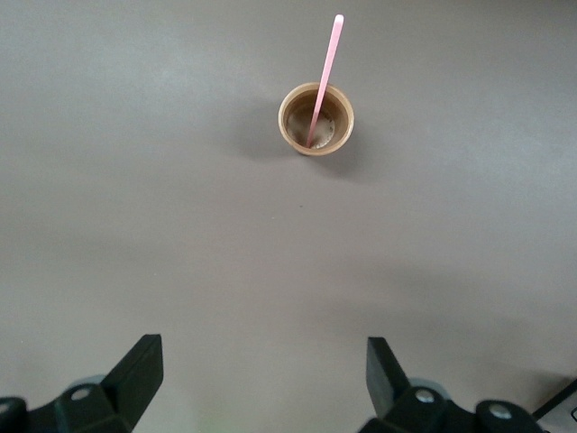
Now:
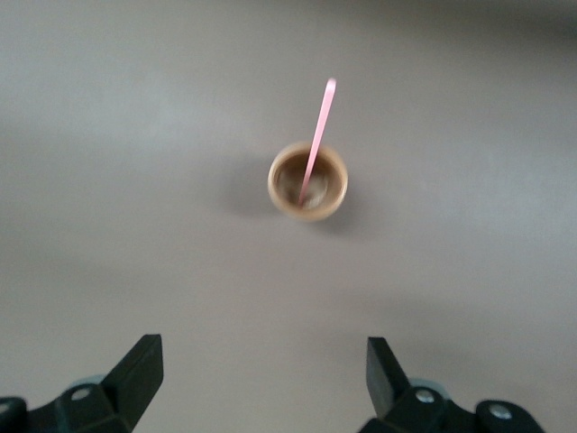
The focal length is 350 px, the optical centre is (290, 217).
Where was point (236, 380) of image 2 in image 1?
[248, 311]
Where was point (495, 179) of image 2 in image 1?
[499, 123]
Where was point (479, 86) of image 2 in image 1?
[489, 25]
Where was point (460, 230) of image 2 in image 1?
[462, 173]
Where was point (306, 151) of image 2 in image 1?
[315, 90]
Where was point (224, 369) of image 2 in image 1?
[237, 301]
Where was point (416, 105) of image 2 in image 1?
[425, 46]
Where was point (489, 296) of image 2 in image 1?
[486, 236]
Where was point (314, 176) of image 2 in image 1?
[321, 118]
